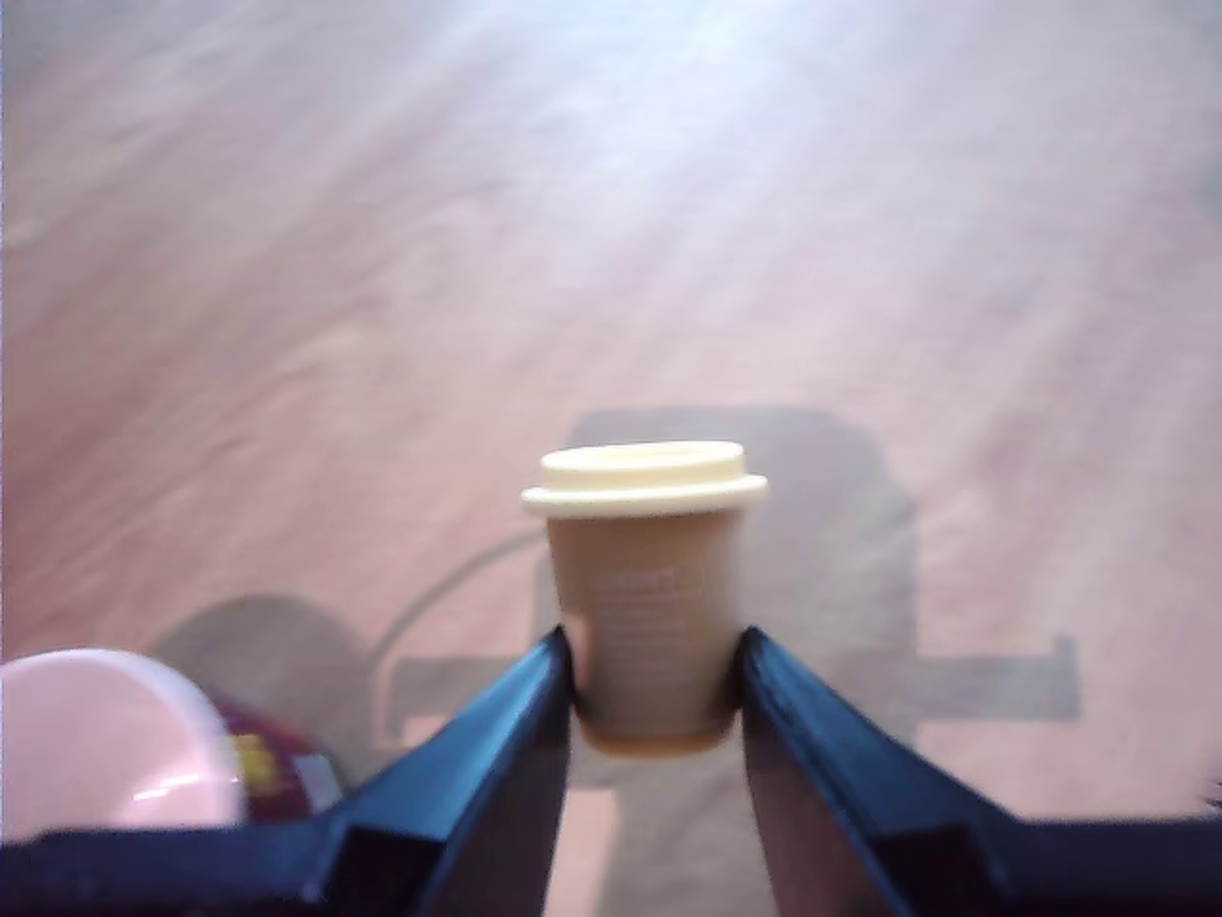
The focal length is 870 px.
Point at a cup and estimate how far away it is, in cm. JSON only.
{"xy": [642, 516], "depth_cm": 11.1}
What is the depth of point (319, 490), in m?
0.284
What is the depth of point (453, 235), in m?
0.319
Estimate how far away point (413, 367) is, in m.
0.299
